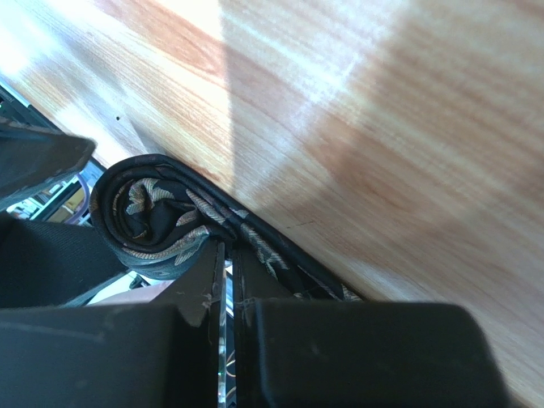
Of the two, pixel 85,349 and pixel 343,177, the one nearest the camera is pixel 85,349.
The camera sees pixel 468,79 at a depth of 0.038 m.
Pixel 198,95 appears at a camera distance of 0.081 m.
